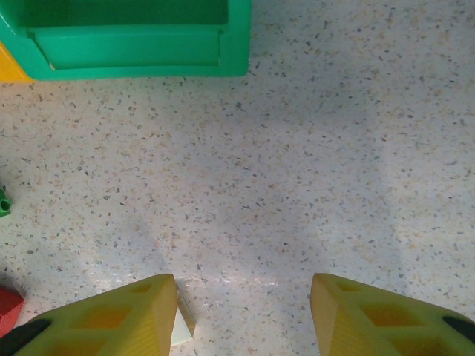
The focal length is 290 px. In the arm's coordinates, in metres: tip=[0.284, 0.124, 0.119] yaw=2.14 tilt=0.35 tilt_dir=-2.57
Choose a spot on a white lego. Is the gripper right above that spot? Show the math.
White lego: at (182, 326)
Spot straight below the gripper: (242, 214)
Gap right in the picture ≈ -0.042 m
Gap up in the picture ≈ -0.077 m
Picture right, in the arm's axes = (cos(yaw), sin(yaw)) = (cos(2.14), sin(2.14)) = (-0.539, 0.842)
Picture up, in the arm's axes = (-sin(yaw), cos(yaw)) = (-0.842, -0.539)
Move = gap right × picture right + gap up × picture up = -0.042 × (-0.539, 0.842) + (-0.077) × (-0.842, -0.539) = (0.087, 0.006) m
Goal = tip + move = (0.284, 0.124) + (0.087, 0.006) = (0.371, 0.130) m
Distance to move = √(0.087² + 0.006²) = 0.087 m
Lined up (within 0.02 m)? 0.087 ≥ 0.02, so no
